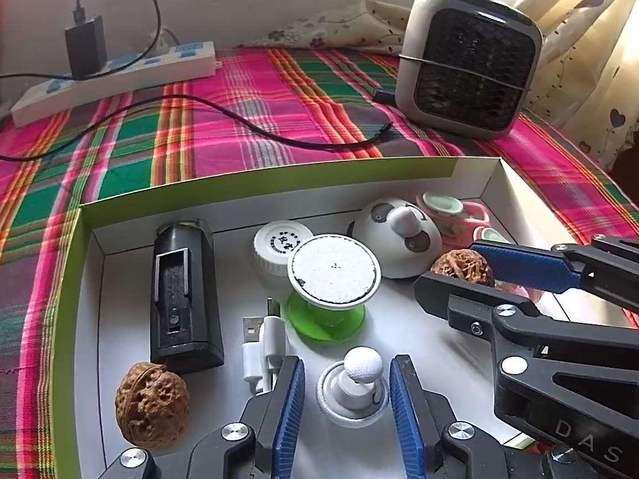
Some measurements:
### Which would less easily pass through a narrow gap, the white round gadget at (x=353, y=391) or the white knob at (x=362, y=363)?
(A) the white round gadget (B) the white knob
A

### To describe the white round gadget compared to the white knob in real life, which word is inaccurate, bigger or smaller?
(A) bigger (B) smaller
B

